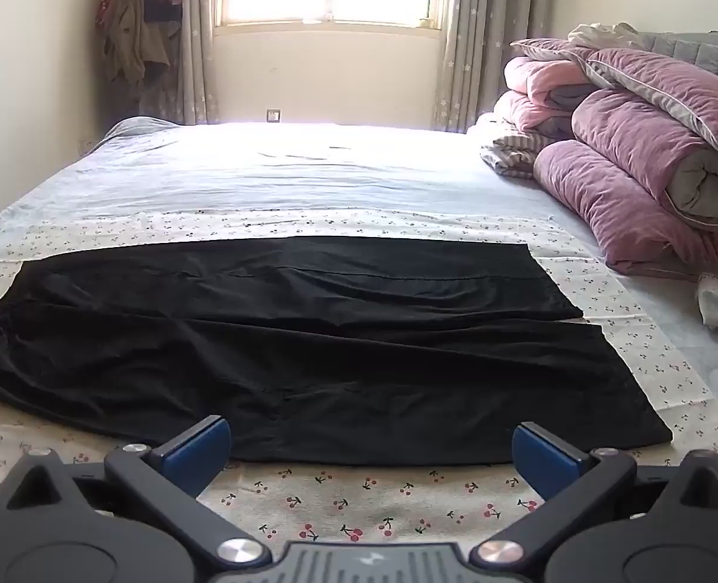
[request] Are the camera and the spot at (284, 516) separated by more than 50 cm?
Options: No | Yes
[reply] No
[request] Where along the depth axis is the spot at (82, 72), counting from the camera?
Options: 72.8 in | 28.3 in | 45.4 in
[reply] 72.8 in
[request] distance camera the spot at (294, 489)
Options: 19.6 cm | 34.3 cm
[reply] 34.3 cm
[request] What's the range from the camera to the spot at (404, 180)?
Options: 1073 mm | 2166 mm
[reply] 1073 mm
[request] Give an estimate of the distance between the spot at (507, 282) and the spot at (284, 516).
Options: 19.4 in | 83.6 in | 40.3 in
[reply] 19.4 in
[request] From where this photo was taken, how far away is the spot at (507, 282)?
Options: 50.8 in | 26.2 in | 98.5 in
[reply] 26.2 in
